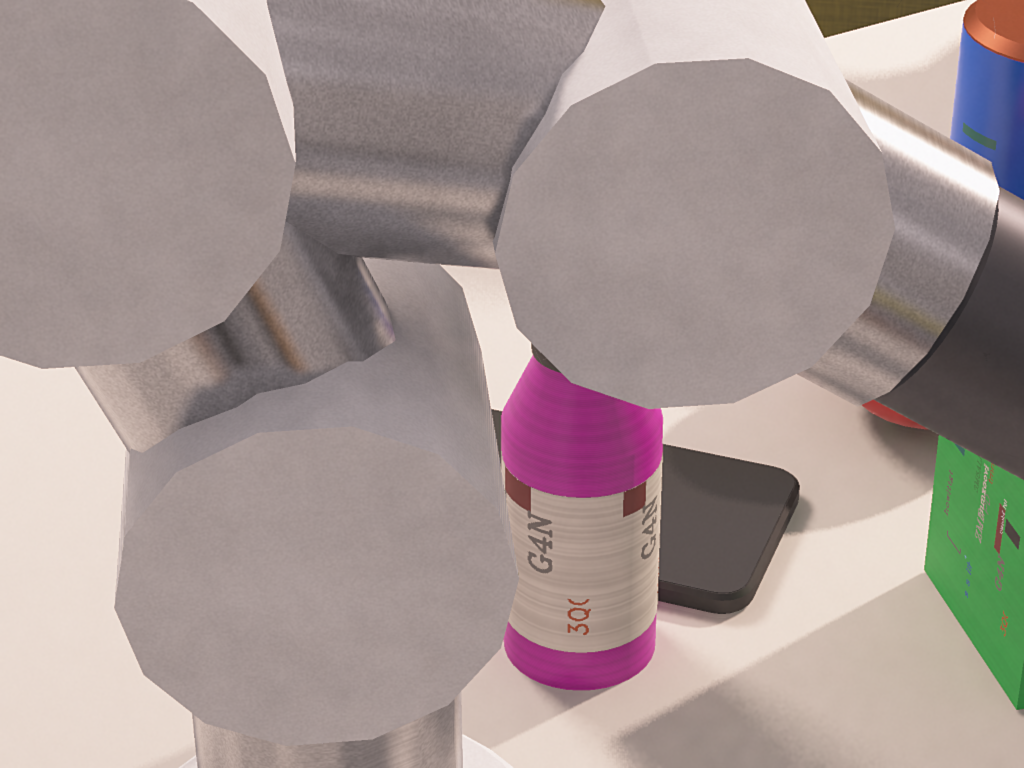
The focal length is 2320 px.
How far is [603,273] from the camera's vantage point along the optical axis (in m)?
0.501

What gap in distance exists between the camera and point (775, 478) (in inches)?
30.95

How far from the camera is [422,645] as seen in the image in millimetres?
510

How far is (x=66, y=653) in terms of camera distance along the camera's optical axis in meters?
0.723

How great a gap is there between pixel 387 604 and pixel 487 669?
0.714 ft

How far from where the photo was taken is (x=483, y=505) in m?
0.491

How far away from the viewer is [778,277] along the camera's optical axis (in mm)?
506

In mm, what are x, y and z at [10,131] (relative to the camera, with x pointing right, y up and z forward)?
(-94, 47, 434)

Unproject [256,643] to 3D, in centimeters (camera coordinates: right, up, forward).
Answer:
(-5.6, -5.6, 50.5)

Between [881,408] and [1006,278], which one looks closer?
[1006,278]

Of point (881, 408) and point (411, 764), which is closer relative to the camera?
point (411, 764)

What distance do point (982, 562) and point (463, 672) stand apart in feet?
0.807

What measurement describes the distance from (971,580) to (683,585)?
0.090 meters

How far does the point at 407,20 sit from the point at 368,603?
12.5cm

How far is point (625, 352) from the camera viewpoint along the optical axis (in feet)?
1.682

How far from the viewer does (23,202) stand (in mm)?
442

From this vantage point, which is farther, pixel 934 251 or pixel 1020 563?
pixel 1020 563
